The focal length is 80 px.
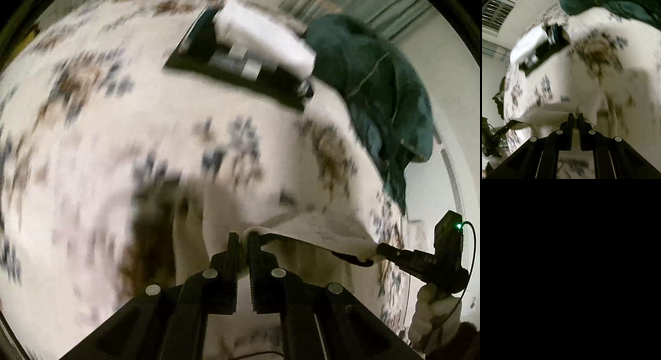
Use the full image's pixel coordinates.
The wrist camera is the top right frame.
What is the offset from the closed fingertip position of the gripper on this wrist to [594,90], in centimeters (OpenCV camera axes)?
(6.4, -4.2, 12.9)

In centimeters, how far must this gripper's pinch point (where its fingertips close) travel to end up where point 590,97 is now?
14.3

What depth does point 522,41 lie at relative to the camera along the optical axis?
0.381 meters

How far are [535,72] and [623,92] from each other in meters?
0.455

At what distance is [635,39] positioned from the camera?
0.640 ft

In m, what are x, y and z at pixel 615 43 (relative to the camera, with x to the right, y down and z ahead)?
(0.149, -0.160, 0.235)

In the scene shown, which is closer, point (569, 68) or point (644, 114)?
point (644, 114)

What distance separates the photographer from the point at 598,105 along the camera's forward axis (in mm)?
237

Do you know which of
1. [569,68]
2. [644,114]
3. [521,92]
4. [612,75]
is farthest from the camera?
[521,92]

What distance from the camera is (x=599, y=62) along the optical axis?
262 millimetres

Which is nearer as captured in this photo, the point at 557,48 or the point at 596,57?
the point at 596,57

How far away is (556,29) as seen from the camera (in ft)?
1.170

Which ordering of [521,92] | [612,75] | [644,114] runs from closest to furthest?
[644,114] < [612,75] < [521,92]

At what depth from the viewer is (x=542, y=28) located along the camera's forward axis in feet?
1.021

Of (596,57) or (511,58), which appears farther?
(511,58)

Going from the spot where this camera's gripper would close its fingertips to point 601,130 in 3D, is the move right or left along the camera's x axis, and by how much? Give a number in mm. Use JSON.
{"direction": "right", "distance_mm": 79}

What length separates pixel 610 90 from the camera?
0.227m

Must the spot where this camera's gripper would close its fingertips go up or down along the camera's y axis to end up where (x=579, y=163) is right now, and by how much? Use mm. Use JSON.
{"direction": "down", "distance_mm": 218}

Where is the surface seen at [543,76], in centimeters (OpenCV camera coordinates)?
(-14.6, -6.9, 41.7)

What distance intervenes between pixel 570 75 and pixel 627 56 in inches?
8.39

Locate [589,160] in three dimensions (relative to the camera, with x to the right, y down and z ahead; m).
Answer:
(0.056, 0.233, 0.204)

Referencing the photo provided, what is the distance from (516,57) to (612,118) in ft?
1.762

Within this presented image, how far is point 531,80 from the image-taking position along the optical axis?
1.559 feet

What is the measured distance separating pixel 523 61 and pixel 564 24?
1.143 feet

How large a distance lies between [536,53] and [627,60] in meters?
0.400

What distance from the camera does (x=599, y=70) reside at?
0.257 metres

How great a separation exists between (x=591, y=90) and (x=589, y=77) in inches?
1.66
